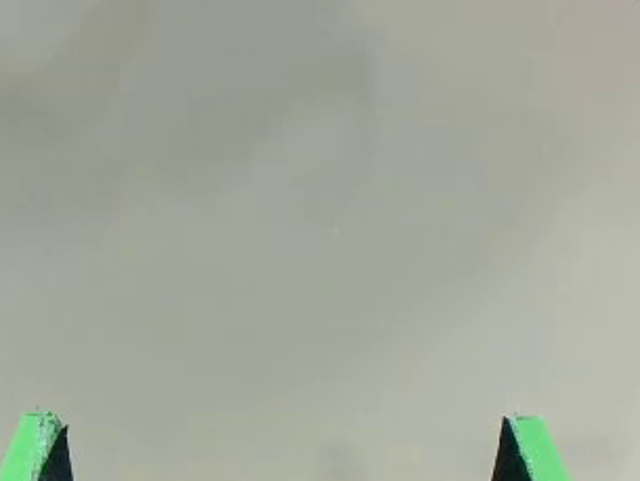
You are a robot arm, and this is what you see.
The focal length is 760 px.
> Judging from the image, how far is the surface at 571,284 from the surface at 389,221, in cm? No need to be exact. Digits only.
12
> Camera-to-surface at 391,475 range, in cm? No need to be exact. Digits only.
38
> How far off is the surface at 567,28 from whoever took this picture, in cm? No need to be exact. Digits only.
47
> i need the depth for the surface at 317,412
Answer in cm. No need to be exact. Digits only.
38
> Give the depth of the surface at 317,383 relative to the camera. Answer in cm. No need to be exact. Digits only.
38
> Please report the distance between the lens and the surface at 389,221. Answer in cm. No need to be exact. Digits only.
41
> What's the camera depth reading for the surface at 233,43, in cm? No need to be exact. Digits only.
41
> How far would I have to move to get from the surface at 391,475 to the surface at 317,412 in a straight line, in cm? No need to be exact. Digits only.
5
